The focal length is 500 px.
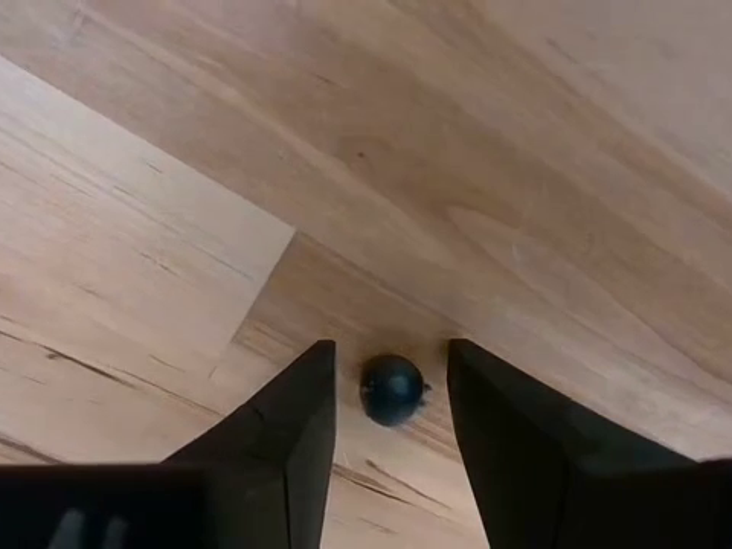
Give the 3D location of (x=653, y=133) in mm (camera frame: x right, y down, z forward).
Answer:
(54, -27, 94)

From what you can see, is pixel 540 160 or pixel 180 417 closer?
pixel 540 160

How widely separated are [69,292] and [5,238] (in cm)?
1.7

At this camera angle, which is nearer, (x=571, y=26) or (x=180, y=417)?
(x=571, y=26)

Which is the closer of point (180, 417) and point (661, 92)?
point (661, 92)

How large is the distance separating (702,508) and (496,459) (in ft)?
0.134

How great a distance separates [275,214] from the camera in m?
0.102

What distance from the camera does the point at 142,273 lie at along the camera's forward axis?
0.107 m

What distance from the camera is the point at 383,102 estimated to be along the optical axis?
93mm

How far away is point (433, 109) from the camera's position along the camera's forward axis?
0.093 m

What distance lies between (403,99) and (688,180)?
5.8 centimetres

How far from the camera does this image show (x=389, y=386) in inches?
4.33

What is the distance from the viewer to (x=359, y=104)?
0.093 m

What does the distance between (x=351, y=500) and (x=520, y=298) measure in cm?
7.2

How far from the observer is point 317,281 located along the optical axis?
10.8 centimetres

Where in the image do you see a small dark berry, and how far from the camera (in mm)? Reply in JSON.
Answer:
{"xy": [391, 389], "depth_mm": 110}

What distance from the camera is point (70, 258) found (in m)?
0.106

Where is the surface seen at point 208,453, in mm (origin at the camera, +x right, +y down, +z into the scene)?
(-19, 22, 59)
